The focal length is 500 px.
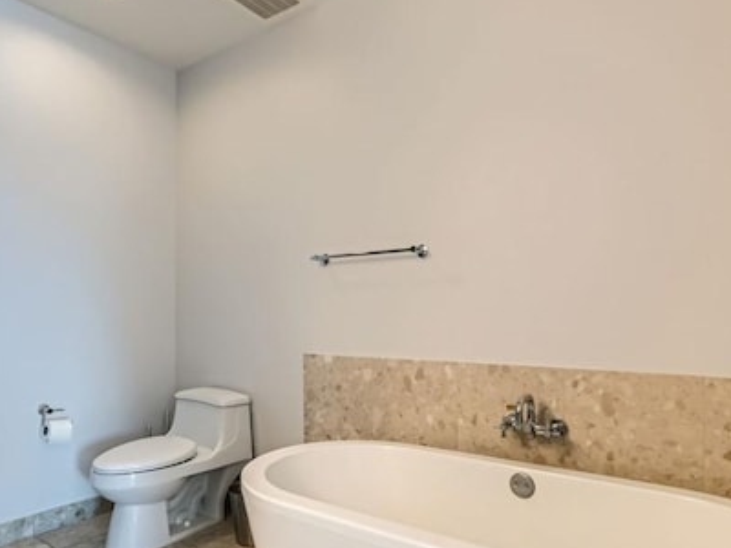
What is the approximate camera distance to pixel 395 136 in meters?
2.14

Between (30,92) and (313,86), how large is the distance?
1.34m

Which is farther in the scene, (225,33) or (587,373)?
(225,33)

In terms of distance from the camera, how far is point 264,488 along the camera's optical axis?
53.0 inches

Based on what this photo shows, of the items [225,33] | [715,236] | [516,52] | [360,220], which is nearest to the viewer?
[715,236]

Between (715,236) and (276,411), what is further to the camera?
(276,411)

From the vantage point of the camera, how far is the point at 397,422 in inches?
81.0

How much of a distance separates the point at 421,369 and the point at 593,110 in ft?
3.60

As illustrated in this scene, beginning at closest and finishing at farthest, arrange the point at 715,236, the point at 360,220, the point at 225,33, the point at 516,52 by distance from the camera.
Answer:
the point at 715,236 < the point at 516,52 < the point at 360,220 < the point at 225,33

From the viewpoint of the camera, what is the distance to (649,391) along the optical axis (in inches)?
62.1

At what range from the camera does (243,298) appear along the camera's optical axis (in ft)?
8.49

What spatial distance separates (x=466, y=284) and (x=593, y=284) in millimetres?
435

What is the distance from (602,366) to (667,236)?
0.45m

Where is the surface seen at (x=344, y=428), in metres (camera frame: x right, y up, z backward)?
(-0.10, -0.69, -2.18)

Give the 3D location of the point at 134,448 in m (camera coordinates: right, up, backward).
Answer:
(-1.06, -0.80, -2.20)

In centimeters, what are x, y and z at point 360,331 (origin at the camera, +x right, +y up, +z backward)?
(-2, -26, -218)

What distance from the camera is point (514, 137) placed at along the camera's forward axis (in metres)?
1.86

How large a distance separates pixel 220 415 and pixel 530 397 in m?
1.46

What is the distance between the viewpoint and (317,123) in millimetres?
2375

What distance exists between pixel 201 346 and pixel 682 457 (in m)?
2.25

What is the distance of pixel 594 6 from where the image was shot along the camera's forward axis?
69.0 inches

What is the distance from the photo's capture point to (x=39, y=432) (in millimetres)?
2259

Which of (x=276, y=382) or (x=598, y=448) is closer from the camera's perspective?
(x=598, y=448)
